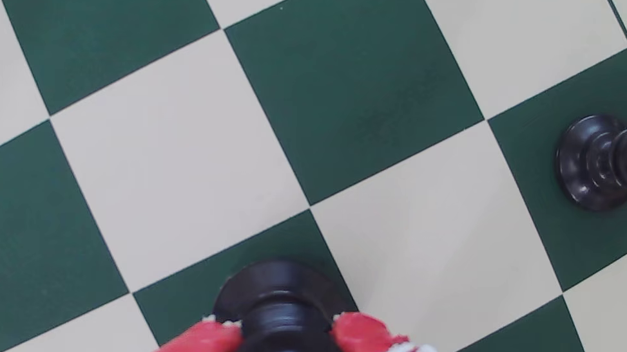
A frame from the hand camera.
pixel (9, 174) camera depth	0.146 metres
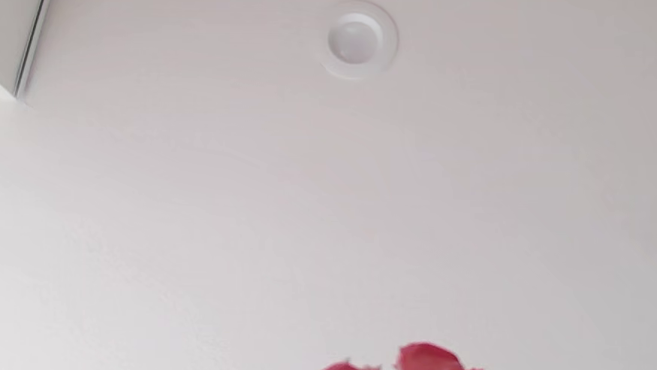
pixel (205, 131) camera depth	1.607 metres
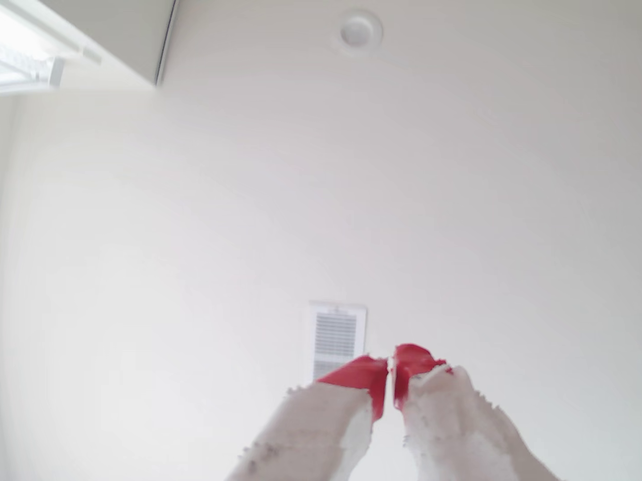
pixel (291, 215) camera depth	1.546 metres
